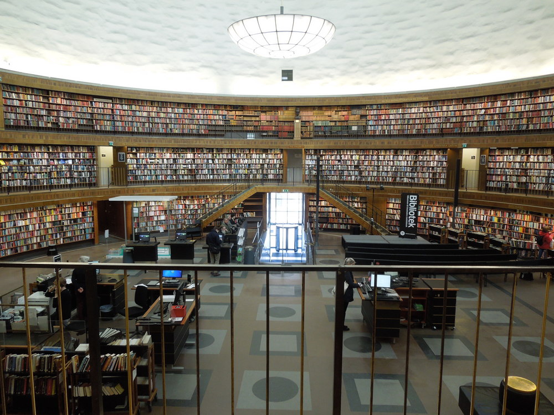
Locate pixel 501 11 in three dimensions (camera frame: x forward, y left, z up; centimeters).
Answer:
(1041, -632, 553)

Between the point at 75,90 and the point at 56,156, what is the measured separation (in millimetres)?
2542

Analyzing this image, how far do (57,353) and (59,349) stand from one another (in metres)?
0.13

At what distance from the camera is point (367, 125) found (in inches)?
648

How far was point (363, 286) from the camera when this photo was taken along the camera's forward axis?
657cm

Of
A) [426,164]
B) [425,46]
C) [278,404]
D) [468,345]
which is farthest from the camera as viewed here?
[426,164]

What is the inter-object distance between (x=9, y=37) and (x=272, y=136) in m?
10.1

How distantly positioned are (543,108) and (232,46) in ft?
35.2

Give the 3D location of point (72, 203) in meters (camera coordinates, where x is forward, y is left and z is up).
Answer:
(12.97, 7.19, 0.15)

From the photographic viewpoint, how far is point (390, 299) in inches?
233

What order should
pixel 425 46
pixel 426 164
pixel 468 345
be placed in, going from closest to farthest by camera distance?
1. pixel 468 345
2. pixel 425 46
3. pixel 426 164

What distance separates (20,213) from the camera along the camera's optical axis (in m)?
11.4

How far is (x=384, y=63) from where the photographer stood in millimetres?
14539

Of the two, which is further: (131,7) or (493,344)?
(131,7)

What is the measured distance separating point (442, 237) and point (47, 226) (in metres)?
13.2

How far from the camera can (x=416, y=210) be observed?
11.9 meters

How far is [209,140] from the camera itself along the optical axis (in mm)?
15953

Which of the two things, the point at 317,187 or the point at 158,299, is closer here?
the point at 158,299

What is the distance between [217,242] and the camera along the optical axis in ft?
32.7

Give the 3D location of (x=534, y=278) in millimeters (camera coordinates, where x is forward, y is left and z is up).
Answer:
(9578, -6678, -1848)

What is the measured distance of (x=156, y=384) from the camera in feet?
15.9

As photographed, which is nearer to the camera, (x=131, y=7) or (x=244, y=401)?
(x=244, y=401)

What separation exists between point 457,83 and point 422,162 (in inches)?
139
